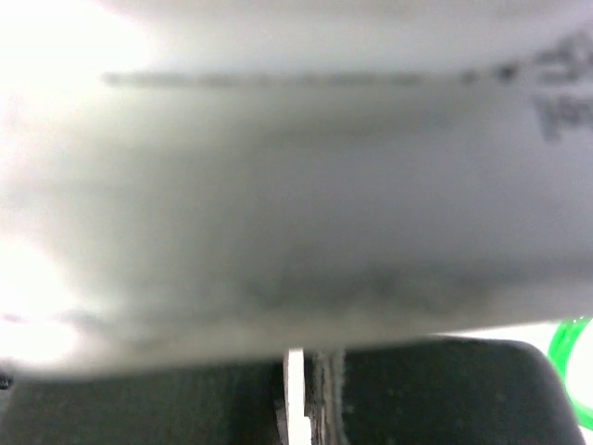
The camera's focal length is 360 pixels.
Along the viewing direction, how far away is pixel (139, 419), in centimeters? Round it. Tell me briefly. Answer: The distance between the lens and pixel (139, 419) is 3 centimeters.
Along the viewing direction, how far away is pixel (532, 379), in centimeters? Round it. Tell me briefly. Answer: The distance between the lens and pixel (532, 379) is 3 centimeters.
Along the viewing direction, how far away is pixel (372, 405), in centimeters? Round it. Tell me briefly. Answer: The distance between the lens and pixel (372, 405) is 3 centimeters.
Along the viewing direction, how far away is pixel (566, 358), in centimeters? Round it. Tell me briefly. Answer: The distance between the lens and pixel (566, 358) is 26 centimeters.
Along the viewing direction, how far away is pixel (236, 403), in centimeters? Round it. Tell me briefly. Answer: The distance between the lens and pixel (236, 403) is 3 centimeters.
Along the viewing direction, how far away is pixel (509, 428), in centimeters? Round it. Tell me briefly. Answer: The distance between the lens and pixel (509, 428) is 3 centimeters.
